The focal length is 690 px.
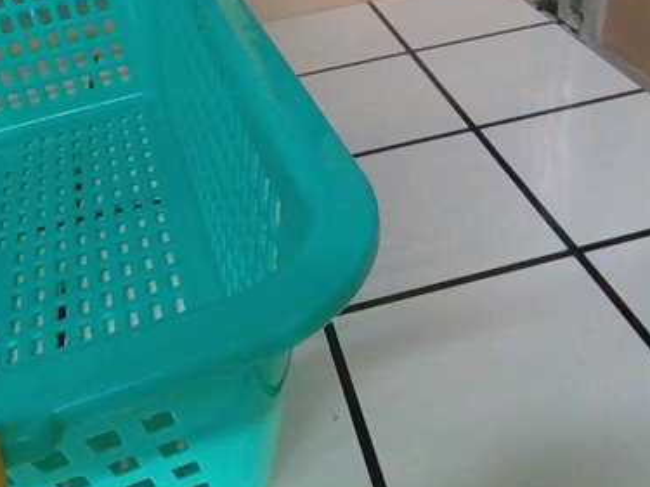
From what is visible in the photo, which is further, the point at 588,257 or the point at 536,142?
the point at 536,142

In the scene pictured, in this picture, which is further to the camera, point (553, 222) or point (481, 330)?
point (553, 222)

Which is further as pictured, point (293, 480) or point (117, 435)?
point (293, 480)

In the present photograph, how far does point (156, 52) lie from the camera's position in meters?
0.387

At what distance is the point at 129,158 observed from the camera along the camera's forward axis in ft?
1.165

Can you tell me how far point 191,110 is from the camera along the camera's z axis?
294 millimetres

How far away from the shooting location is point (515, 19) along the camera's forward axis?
43.6 centimetres

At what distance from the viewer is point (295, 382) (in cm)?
23.3

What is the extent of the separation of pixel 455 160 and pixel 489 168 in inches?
0.69

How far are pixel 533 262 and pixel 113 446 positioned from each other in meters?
0.181

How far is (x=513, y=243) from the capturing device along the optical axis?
27.2 cm

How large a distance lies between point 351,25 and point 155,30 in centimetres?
14.2

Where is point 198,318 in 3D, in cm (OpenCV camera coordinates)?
(-2.0, 1.2, 10.9)

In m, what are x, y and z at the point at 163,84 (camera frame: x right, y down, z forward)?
(-0.092, -0.091, 0.386)

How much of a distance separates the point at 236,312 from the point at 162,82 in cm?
30.5

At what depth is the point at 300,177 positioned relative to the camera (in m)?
0.142

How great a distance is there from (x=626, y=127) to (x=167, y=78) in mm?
237

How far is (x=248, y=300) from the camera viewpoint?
0.367 feet

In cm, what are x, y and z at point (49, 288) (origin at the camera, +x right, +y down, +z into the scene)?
(-11.3, 1.8, 28.0)

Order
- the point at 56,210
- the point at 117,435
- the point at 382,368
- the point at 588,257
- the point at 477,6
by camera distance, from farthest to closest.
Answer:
1. the point at 477,6
2. the point at 56,210
3. the point at 588,257
4. the point at 382,368
5. the point at 117,435

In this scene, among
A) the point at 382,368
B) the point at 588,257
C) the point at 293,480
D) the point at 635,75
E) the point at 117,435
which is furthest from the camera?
the point at 635,75

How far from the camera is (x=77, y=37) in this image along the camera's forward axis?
0.379 metres

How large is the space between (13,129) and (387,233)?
0.238 meters
